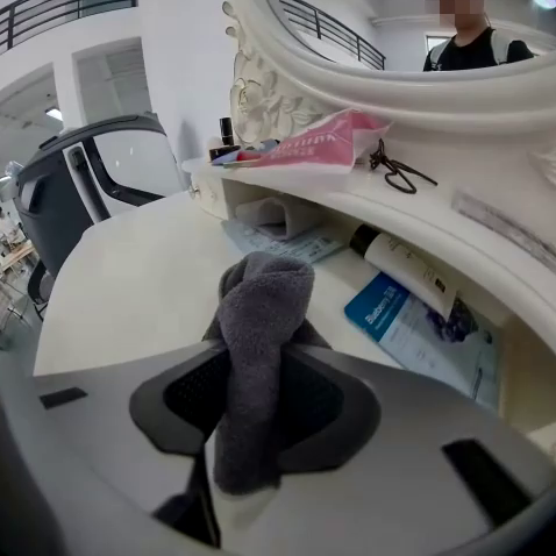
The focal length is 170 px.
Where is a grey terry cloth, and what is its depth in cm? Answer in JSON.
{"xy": [286, 215], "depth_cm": 17.5}
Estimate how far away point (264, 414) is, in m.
0.080
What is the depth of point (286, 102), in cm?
20.4
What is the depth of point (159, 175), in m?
0.573
